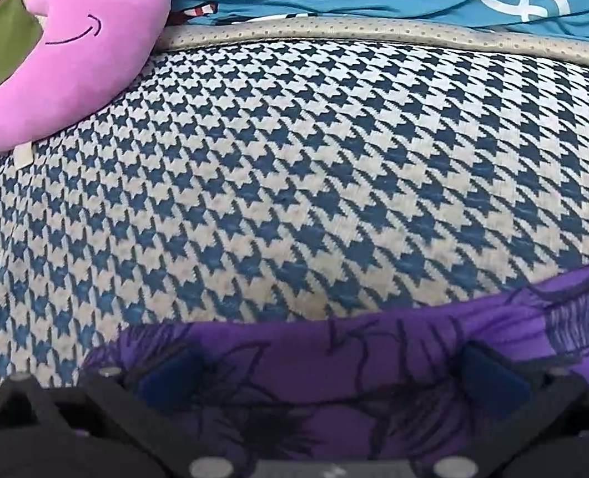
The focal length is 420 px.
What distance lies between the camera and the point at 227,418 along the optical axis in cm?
13.9

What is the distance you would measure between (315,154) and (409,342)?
5.12 inches

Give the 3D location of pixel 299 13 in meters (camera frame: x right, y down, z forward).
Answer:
(0.001, -0.211, 0.347)

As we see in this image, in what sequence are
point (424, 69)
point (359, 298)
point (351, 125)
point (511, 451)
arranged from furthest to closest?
point (424, 69), point (351, 125), point (359, 298), point (511, 451)

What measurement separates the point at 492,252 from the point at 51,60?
352 mm

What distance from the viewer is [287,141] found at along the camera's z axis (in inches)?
9.63

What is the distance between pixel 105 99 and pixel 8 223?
5.25 inches

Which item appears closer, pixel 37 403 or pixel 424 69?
pixel 37 403

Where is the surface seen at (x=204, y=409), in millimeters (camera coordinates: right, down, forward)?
(-34, 62, 142)

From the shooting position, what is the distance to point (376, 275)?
180 millimetres

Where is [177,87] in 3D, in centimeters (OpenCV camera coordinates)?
(-9.8, -12.5, 31.9)

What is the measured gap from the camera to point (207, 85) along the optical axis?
311mm

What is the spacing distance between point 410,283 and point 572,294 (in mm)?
70

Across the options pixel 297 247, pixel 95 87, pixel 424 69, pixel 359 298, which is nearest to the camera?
pixel 359 298

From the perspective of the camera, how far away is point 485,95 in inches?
9.32

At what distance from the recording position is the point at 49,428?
6.7 cm

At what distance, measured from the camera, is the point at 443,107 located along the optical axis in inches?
9.30

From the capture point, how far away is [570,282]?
0.14m

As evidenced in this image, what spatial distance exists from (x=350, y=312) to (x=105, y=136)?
24.2 centimetres

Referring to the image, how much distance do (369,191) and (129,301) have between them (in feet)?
0.45

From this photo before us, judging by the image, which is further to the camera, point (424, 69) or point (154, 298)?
point (424, 69)

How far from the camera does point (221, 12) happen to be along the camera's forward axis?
390mm
